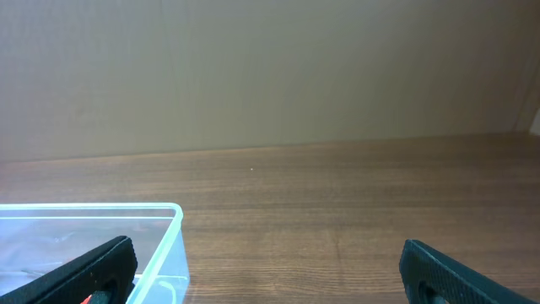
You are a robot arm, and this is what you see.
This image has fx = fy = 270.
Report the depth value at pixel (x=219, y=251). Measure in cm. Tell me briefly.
Depth: 35.2 cm.

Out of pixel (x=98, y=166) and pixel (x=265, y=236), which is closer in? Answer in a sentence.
The nearer one is pixel (x=265, y=236).

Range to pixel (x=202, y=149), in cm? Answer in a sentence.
It's 64.4 cm away.

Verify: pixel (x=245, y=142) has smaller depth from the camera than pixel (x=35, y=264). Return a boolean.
false

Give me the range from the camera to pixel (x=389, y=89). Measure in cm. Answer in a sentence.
Pixel (x=389, y=89) sits about 57.2 cm away.

